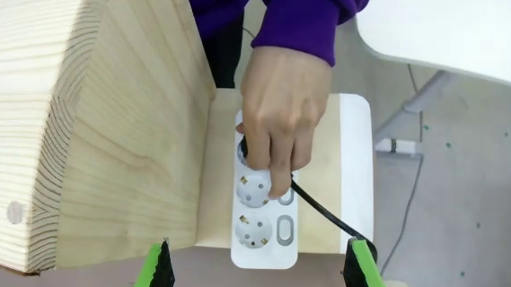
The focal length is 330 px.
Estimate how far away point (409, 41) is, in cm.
48.6
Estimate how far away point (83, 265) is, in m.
0.129
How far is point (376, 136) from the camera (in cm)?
112.7
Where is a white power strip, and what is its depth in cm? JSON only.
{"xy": [264, 222], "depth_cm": 33.1}
